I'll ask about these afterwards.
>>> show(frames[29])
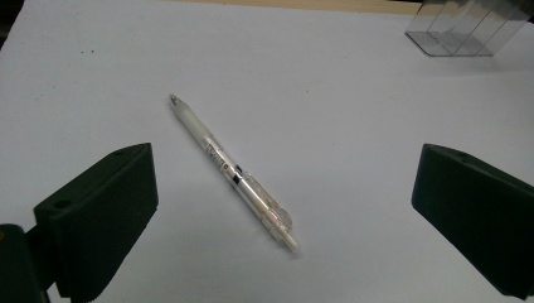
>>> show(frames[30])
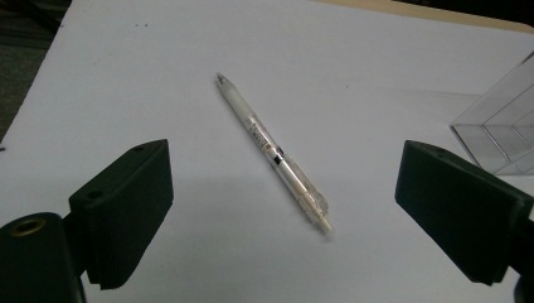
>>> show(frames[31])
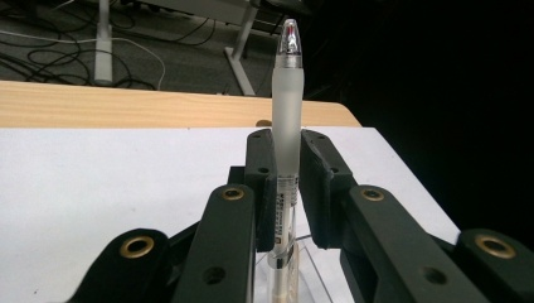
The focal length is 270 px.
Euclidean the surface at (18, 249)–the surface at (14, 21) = 153.6cm
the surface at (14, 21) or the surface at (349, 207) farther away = The surface at (14, 21)
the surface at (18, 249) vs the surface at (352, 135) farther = The surface at (352, 135)
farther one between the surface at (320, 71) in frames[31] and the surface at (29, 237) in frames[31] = The surface at (320, 71) in frames[31]
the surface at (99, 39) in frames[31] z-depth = 132.1cm
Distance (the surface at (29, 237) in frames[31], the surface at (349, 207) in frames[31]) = 26.2cm
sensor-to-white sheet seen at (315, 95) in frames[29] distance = 26.3cm
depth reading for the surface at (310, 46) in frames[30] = 29.6cm
